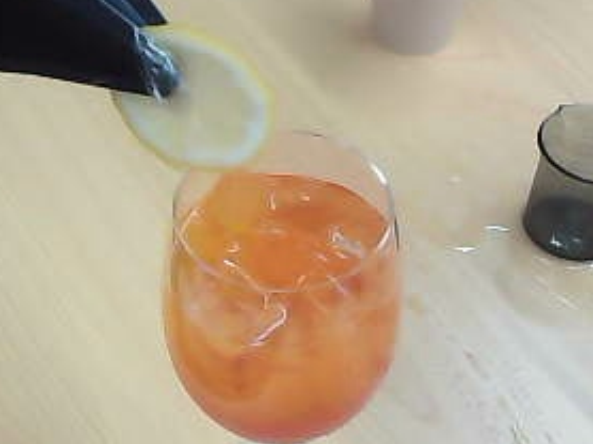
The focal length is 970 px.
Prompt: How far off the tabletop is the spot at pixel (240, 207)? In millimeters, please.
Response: about 182 millimeters

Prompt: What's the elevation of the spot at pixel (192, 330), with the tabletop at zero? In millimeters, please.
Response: about 170 millimeters

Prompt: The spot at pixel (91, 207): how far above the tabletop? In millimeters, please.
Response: about 0 millimeters

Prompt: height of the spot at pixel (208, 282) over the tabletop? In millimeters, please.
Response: about 184 millimeters

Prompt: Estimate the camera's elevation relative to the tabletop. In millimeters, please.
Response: about 403 millimeters

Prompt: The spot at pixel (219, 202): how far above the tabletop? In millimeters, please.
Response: about 183 millimeters

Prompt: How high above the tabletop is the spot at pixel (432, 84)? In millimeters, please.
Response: about 0 millimeters

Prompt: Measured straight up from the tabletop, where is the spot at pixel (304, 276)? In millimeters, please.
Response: about 179 millimeters

